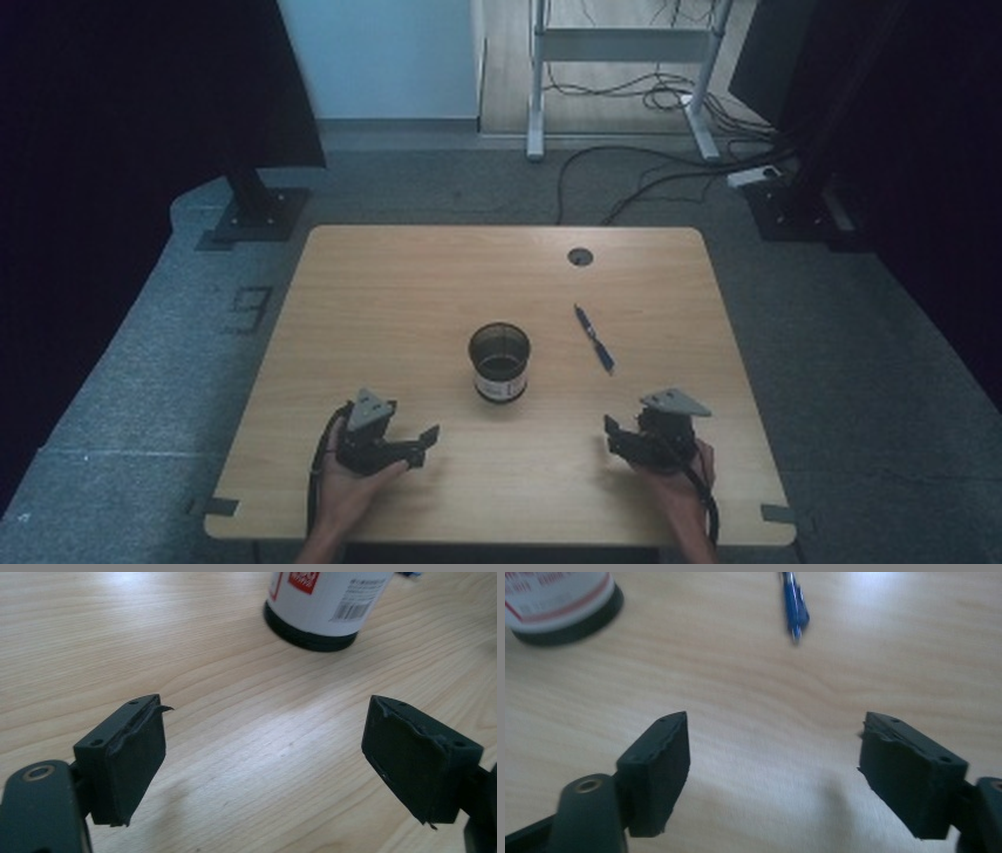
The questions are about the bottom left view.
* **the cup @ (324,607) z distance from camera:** 0.171 m.
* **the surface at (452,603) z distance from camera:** 0.276 m.
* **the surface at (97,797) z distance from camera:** 0.067 m.
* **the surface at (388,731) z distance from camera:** 0.085 m.
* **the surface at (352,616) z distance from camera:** 0.178 m.
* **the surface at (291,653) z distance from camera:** 0.192 m.
